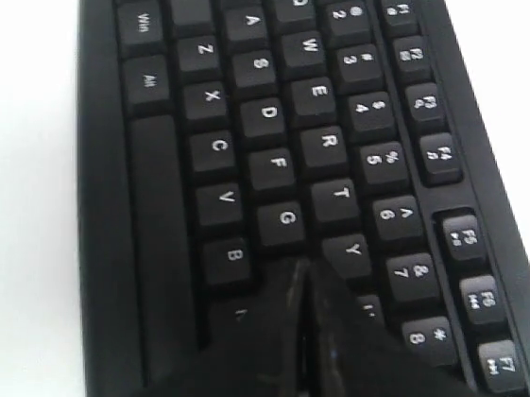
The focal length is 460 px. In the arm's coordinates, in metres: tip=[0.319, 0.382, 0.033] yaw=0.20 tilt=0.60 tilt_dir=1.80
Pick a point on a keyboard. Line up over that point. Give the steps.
Keyboard: pixel (273, 121)
Spot straight below the gripper: (304, 316)
Gap right in the image ≈ -0.011 m
Gap up in the image ≈ 0.066 m
Image right, in the arm's axes = (cos(yaw), sin(yaw)) = (cos(0.20), sin(0.20)) = (0.980, 0.199)
Image up, in the arm's axes = (-sin(yaw), cos(yaw)) = (-0.199, 0.980)
Move = gap right * image right + gap up * image up = -0.011 * (0.980, 0.199) + 0.066 * (-0.199, 0.980) = (-0.024, 0.062) m
New position = tip + move = (0.319, 0.382) + (-0.024, 0.062) = (0.295, 0.444) m
Distance to move = sqrt((-0.024)^2 + 0.062^2) = 0.066 m
Already lined up (within 0.02 m)? 0.066 >= 0.02, so no
